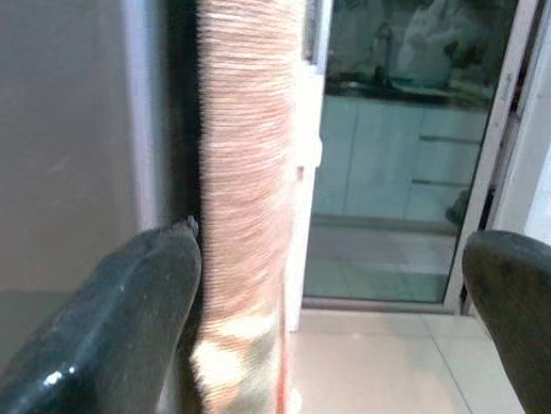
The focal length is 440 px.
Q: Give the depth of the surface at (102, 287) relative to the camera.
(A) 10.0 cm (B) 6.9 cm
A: B
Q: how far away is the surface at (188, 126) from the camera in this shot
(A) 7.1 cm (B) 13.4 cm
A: B
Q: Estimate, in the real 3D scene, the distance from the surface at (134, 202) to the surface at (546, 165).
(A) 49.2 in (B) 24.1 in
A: A
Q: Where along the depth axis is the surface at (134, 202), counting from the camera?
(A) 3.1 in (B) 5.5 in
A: B
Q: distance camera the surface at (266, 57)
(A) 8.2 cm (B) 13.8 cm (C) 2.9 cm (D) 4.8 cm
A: B
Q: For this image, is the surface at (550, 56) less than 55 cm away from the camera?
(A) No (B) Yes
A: A
